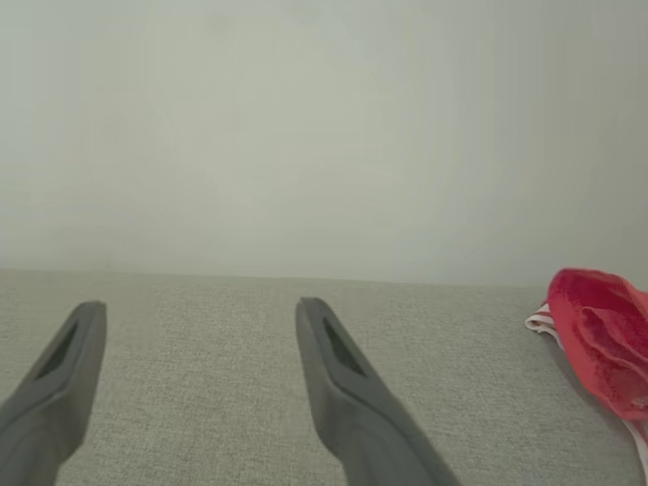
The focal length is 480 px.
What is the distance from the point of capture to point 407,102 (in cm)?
47.1

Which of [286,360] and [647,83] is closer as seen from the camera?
[286,360]

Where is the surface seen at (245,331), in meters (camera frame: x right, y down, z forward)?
(-0.047, 0.054, 0.287)

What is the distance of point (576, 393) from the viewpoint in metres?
0.259

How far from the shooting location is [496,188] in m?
0.499

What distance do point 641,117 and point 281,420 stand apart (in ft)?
1.408

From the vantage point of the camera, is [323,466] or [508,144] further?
[508,144]

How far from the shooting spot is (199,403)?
8.77 inches

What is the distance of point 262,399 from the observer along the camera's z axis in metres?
0.231

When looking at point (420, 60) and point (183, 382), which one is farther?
point (420, 60)

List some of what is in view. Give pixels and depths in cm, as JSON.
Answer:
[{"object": "white wall", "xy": [218, 90], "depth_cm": 46.3}]

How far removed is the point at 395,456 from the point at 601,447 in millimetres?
195

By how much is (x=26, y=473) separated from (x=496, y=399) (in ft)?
0.762

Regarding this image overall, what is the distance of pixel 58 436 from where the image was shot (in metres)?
0.070

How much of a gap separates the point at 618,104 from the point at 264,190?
31.3 cm

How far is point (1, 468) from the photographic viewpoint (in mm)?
57

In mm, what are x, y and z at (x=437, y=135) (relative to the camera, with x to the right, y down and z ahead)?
(100, -97, 482)

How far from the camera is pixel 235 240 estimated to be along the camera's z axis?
20.35 inches
